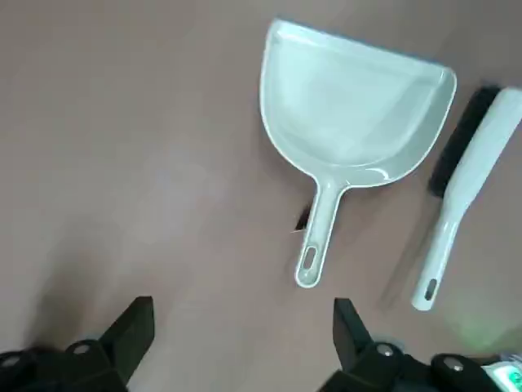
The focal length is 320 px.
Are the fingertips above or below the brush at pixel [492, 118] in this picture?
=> Below
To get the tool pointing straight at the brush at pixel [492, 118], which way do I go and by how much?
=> 0.265 metres right, then 0.118 metres up
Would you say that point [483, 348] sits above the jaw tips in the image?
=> No
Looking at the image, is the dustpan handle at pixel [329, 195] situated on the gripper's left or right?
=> Right
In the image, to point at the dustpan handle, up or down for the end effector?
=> Up
